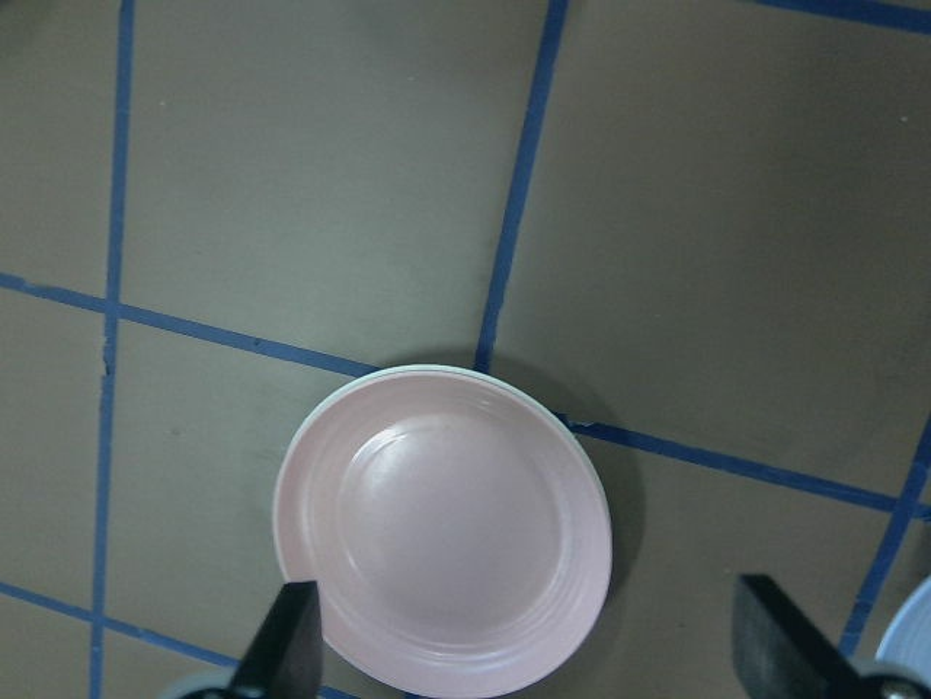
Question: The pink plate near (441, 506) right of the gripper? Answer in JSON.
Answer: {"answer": false}

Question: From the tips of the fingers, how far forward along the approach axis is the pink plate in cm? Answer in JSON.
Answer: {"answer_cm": 25.2}

